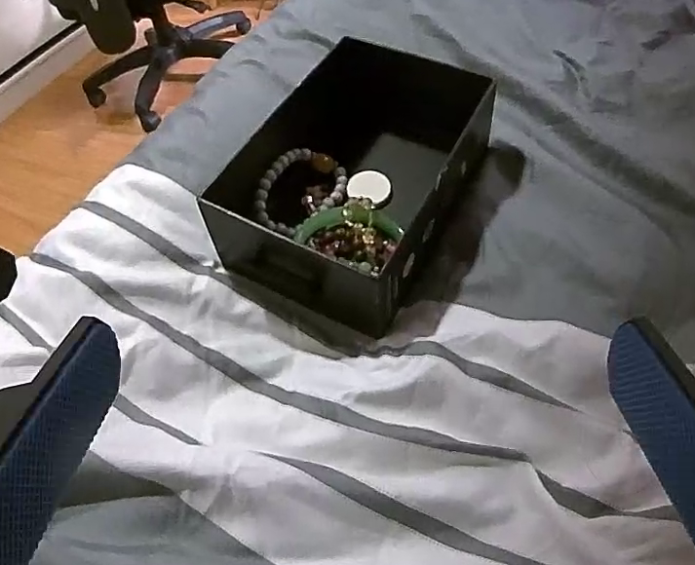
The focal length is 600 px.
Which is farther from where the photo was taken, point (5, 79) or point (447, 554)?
point (5, 79)

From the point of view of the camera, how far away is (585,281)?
32.8cm

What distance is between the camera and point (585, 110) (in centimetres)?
41.9

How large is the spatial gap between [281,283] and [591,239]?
0.19m

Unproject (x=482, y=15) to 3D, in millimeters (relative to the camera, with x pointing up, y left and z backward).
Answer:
(237, -123, -493)

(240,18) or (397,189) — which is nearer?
(397,189)

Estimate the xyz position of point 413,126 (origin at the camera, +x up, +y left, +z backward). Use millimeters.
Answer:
(115, -49, -434)

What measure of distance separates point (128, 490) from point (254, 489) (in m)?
0.06

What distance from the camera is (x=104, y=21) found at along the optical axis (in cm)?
138.2

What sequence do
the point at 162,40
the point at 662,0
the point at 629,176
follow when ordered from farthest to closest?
the point at 162,40 → the point at 662,0 → the point at 629,176

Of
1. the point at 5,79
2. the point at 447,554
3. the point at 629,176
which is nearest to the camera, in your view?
the point at 447,554

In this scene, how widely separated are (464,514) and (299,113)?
271 mm

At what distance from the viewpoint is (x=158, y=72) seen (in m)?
1.62

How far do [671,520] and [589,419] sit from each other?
0.07m

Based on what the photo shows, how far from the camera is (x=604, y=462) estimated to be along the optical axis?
0.837ft

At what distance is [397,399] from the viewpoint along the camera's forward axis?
0.29m

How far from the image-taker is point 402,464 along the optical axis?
0.27m

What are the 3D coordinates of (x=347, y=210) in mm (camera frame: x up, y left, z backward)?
(46, 0, -385)

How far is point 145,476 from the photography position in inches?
10.50

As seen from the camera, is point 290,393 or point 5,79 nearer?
point 290,393

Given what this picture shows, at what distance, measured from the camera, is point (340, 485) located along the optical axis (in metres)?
0.26

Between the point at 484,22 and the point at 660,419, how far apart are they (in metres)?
0.47

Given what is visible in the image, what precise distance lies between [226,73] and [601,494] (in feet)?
1.38
